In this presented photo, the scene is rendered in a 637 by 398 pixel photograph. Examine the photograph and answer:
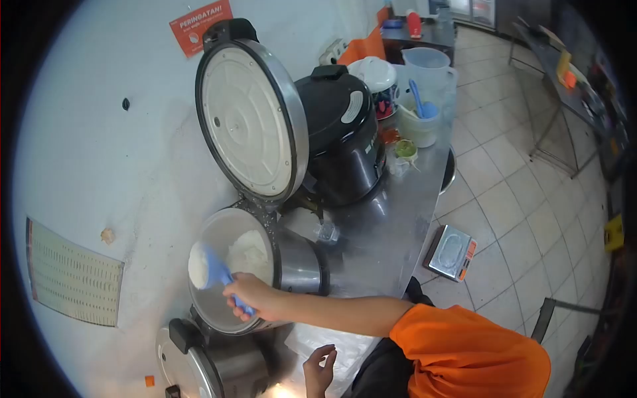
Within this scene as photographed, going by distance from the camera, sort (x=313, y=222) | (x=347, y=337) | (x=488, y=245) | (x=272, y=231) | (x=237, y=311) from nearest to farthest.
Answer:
1. (x=237, y=311)
2. (x=272, y=231)
3. (x=347, y=337)
4. (x=313, y=222)
5. (x=488, y=245)

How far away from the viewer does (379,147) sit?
65.2 centimetres

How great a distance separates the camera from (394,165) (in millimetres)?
712

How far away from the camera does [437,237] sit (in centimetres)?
123.0

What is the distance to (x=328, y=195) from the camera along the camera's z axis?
0.770 metres

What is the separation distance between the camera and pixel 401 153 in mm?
755

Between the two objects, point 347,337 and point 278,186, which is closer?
point 278,186

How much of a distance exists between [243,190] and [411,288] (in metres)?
1.276

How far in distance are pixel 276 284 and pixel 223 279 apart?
0.130m

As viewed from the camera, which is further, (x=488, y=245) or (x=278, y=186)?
(x=488, y=245)

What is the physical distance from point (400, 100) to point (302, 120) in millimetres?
676

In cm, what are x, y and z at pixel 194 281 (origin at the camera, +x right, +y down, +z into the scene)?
(-26.8, 16.7, 33.0)

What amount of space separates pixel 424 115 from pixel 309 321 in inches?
29.75

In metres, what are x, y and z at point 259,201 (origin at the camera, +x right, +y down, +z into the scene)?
(-0.160, 0.003, 0.473)

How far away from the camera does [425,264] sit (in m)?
1.200

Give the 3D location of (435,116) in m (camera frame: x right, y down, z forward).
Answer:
(0.428, -0.325, 0.669)

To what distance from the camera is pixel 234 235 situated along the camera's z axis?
26.80 inches

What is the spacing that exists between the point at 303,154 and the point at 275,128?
2.61 inches

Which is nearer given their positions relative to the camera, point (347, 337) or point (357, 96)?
point (357, 96)

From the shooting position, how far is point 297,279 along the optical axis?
50.9cm

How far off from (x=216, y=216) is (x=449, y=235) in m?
1.360

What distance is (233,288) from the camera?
0.922 ft

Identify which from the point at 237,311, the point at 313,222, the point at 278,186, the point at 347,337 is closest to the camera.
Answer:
the point at 237,311
